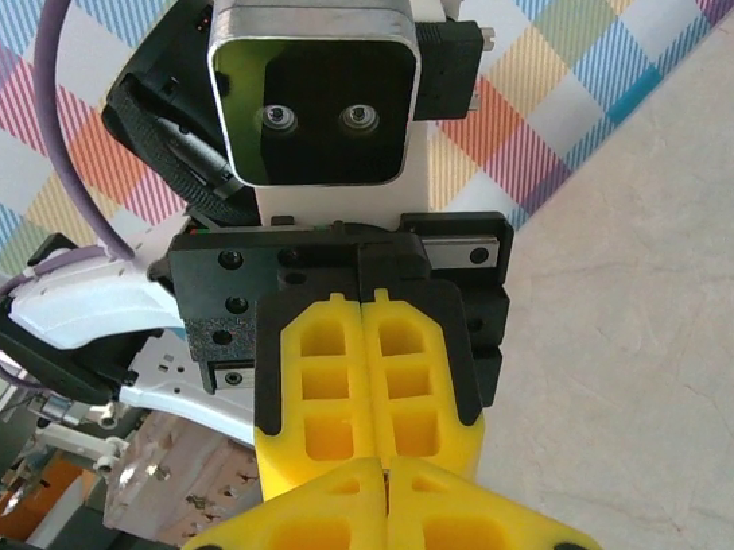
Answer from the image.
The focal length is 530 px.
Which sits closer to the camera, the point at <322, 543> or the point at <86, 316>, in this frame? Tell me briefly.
The point at <322, 543>, I think.
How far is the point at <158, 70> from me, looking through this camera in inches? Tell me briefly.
That's 7.3 inches.
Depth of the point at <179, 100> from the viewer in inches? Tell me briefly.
Looks like 7.5 inches.
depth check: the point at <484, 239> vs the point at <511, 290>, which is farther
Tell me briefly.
The point at <511, 290> is further.
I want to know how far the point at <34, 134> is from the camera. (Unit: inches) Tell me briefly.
25.5 inches from the camera.
